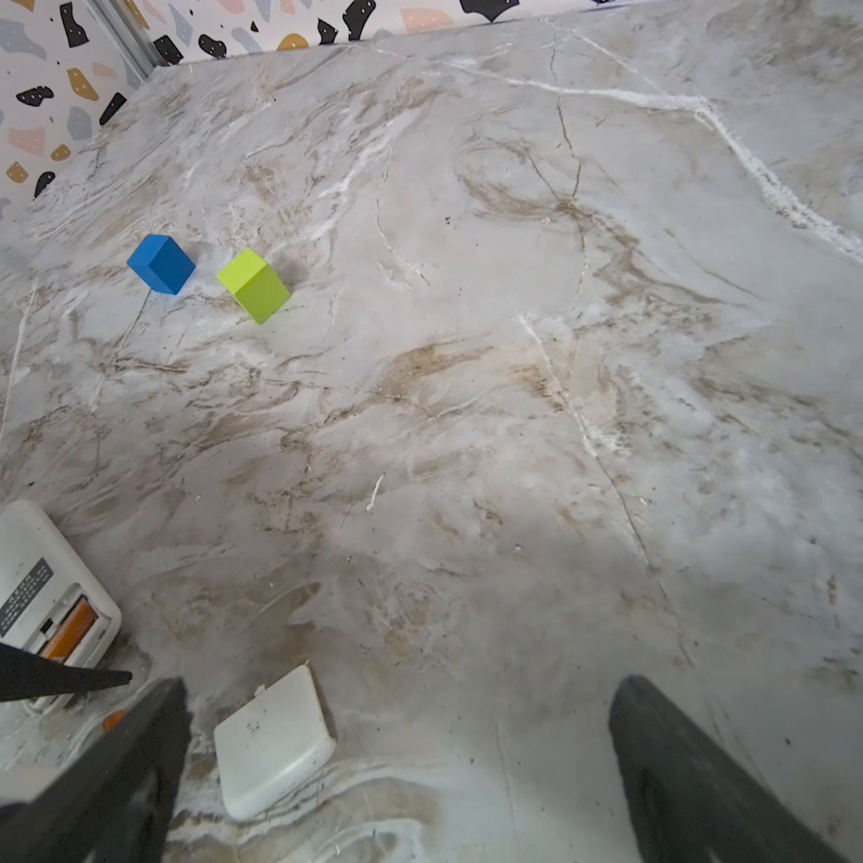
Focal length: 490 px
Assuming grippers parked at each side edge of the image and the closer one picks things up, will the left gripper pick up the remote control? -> yes
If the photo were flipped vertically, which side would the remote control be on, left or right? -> left
